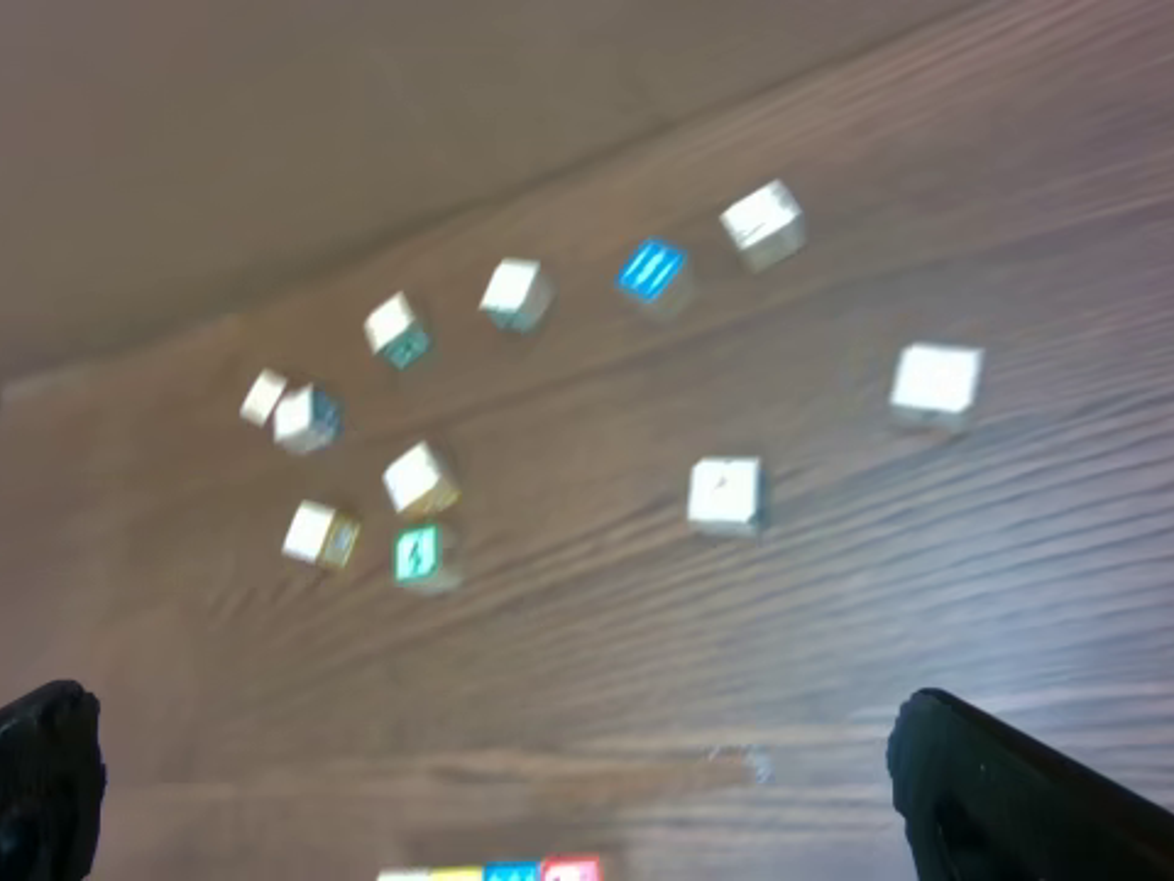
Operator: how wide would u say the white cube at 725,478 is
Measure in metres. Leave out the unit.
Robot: 0.034
